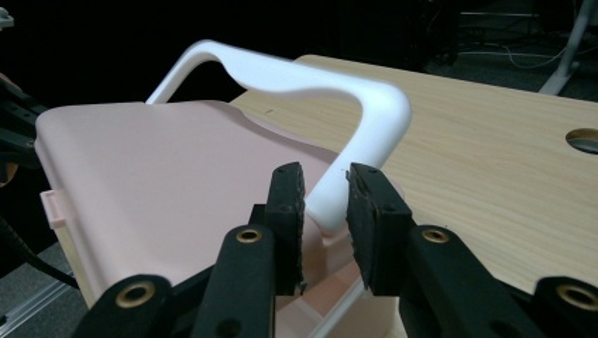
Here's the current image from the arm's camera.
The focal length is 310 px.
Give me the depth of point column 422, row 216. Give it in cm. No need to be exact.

I'd say 33 centimeters.

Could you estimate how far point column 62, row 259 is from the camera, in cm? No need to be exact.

Point column 62, row 259 sits about 121 centimeters away.

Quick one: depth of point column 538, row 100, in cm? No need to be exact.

About 43 centimeters.

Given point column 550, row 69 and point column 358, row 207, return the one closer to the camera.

Closer: point column 358, row 207

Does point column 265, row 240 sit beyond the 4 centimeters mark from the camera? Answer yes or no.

yes

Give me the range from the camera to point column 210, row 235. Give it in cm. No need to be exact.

I'd estimate 12 centimeters.

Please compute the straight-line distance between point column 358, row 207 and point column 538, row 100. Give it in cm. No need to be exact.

48 centimeters

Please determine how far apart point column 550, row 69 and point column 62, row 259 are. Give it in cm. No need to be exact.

About 232 centimeters apart.

